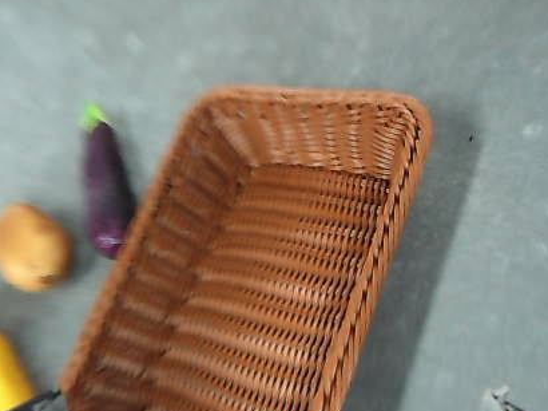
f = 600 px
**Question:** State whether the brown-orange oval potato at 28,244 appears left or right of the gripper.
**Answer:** left

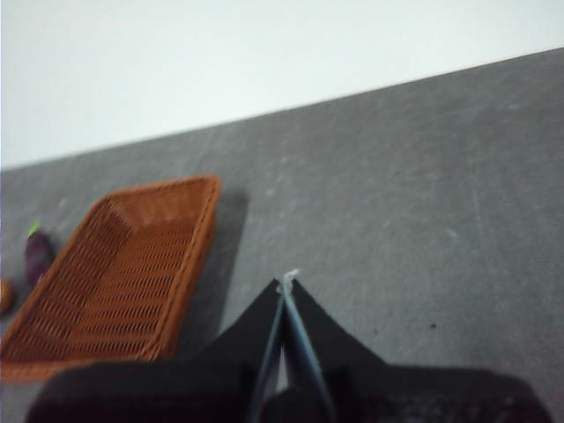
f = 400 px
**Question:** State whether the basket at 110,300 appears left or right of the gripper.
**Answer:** left

